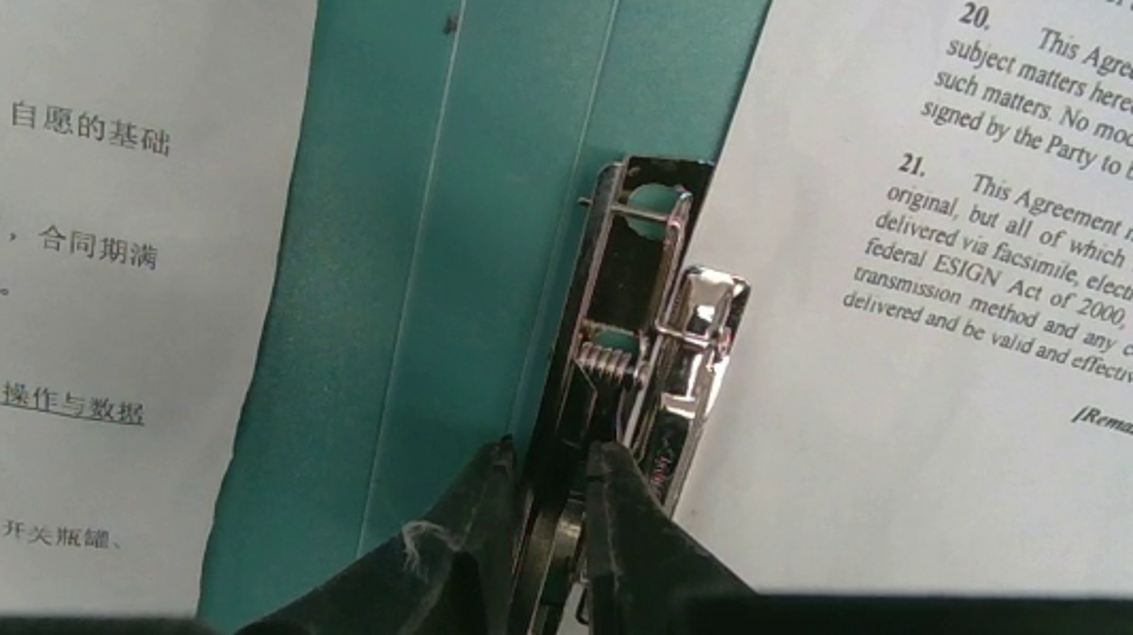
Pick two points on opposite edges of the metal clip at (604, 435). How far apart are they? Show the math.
Real span ≈ 2.5 cm
Opposite edges: (538, 419), (691, 456)
Span in pixels = √((691 - 538)² + (456 - 419)²) = 157 px
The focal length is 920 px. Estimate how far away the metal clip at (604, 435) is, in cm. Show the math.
Depth = focal length × real span / span in pixels = 920 × 2.5 / 157 = 14.6 cm
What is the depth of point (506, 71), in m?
0.129
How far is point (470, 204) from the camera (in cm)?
13.6
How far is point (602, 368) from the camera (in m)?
0.141
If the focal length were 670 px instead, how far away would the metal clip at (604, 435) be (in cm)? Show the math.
Depth = focal length × real span / span in pixels = 670 × 2.5 / 157 = 10.7 cm
